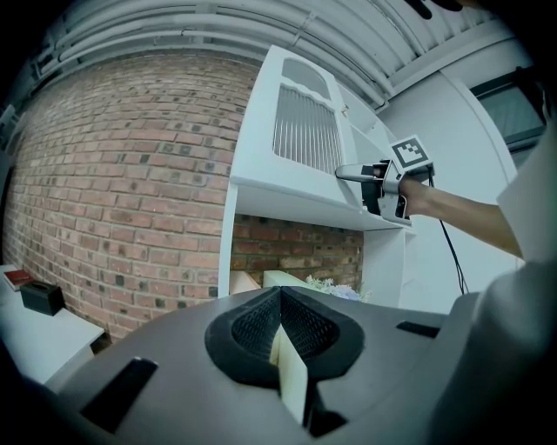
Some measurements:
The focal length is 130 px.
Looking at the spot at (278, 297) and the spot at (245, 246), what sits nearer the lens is the spot at (278, 297).
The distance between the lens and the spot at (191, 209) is 16 in.
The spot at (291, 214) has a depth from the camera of 16 in.
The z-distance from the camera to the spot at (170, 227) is 15 in.
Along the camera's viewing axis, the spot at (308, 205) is 11 in out.
